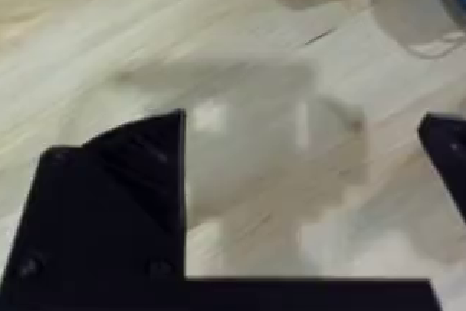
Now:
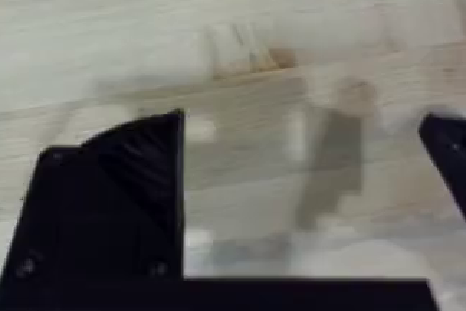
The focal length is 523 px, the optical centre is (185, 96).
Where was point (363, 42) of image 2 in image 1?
[255, 179]
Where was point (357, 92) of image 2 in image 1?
[268, 229]
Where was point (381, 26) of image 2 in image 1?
[266, 157]
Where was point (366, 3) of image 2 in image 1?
[243, 141]
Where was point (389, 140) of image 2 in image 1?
[314, 263]
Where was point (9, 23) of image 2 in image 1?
out of view
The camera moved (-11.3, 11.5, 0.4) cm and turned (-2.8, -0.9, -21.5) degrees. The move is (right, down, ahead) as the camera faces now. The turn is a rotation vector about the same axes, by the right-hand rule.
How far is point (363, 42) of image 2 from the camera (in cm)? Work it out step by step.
Match in image 1: (255, 179)
Lens distortion: small
Corrected for the turn = (255, 179) rotated by (2.8, 0.9, 21.5) degrees = (232, 175)
Disparity in y = 175 − 42 = 133 px
Pixels from centre = 175 − 96 = 79 px
Depth = (focal length × move down − pixels from centre × move ahead) / disparity = (523 × 11.5 − 79 × 0.4) / 133 = (6014.5 − 31.6) / 133 = 5982.9 / 133 = 45.0 cm
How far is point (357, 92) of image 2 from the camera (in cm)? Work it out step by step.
Match in image 1: (268, 229)
Lens distortion: small
Corrected for the turn = (268, 229) rotated by (2.8, 0.9, 21.5) degrees = (226, 225)
Disparity in y = 225 − 92 = 133 px
Pixels from centre = 225 − 96 = 129 px
Depth = (focal length × move down − pixels from centre × move ahead) / disparity = (523 × 11.5 − 129 × 0.4) / 133 = (6014.5 − 51.6) / 133 = 5962.9 / 133 = 44.8 cm
